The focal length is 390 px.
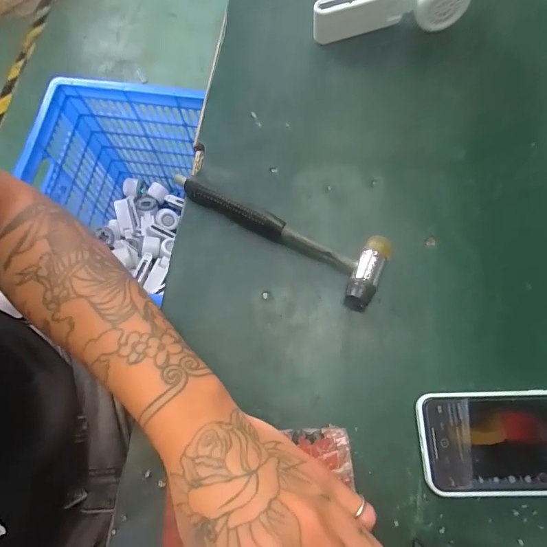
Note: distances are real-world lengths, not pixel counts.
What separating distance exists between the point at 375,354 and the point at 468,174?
204mm

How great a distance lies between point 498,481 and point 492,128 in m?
0.33

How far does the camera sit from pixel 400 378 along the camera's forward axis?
0.33m

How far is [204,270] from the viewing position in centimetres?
36.0

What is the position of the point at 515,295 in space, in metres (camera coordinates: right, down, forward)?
(0.220, 0.020, 0.353)

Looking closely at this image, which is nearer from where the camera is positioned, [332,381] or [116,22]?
[332,381]

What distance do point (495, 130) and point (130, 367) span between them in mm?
417

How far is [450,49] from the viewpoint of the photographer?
1.512 ft

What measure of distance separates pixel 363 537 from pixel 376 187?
0.955 ft

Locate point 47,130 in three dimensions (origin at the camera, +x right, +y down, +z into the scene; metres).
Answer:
(-0.493, -0.310, 0.846)

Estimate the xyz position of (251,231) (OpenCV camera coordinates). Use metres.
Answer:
(-0.020, -0.039, 0.361)

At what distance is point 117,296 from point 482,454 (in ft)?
0.98

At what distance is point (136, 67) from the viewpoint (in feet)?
4.45

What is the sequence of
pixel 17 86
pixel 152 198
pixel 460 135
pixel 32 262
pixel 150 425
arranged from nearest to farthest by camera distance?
pixel 150 425, pixel 32 262, pixel 460 135, pixel 152 198, pixel 17 86

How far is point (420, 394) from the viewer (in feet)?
1.05

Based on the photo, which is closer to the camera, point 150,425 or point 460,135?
point 150,425

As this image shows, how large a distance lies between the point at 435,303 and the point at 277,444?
0.645ft

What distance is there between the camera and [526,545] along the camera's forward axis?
288 mm

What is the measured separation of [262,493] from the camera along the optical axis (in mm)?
213

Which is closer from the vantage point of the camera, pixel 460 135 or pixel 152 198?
pixel 460 135

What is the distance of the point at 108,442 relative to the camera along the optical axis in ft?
1.43

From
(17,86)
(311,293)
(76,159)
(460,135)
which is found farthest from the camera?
(17,86)

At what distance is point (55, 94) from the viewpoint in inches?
33.27
